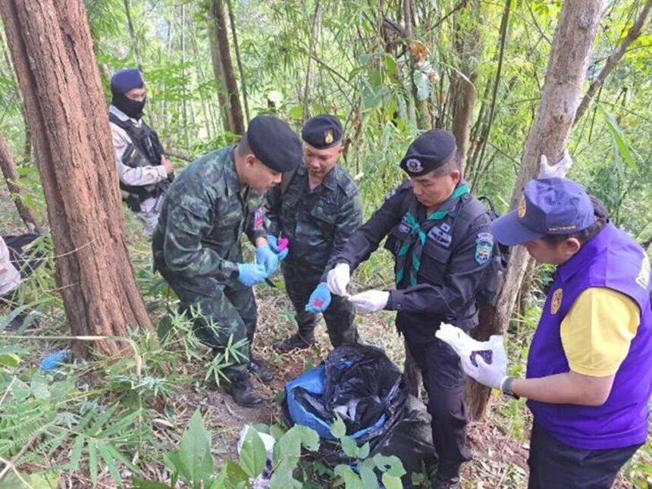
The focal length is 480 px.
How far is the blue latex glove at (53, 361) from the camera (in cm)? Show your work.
Opposite edges: (39, 367), (70, 352)
Actual size ≈ 13.9 cm
Size in pixels = √((70 - 39)² + (367 - 352)²) = 34 px
Distance = focal length × actual size / size in pixels = 480 × 13.9 / 34 = 196.2 cm
